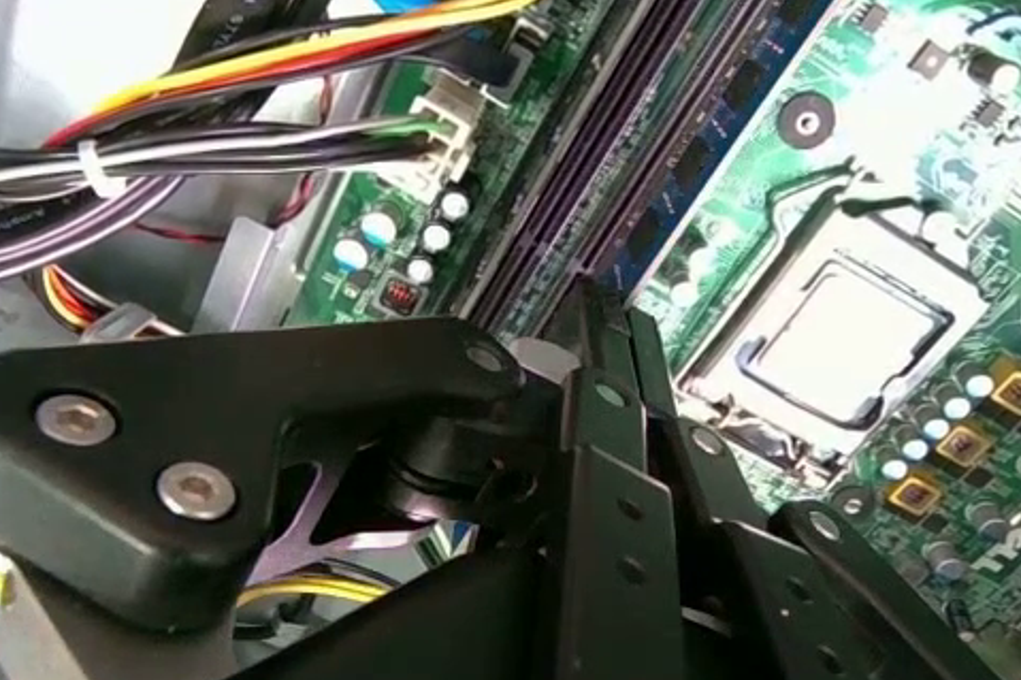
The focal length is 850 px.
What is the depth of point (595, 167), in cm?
18.2
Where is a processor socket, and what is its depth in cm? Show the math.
Location: (857, 310)
Edge pixels: (749, 445), (920, 233)
Apparent span = √((920 - 749)² + (445 - 233)²) = 272 px
Actual span ≈ 6.6 cm
Depth = focal length × actual span / apparent span = 850 × 6.6 / 272 = 20.6 cm
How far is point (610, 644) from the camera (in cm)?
7.3
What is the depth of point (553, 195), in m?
0.185
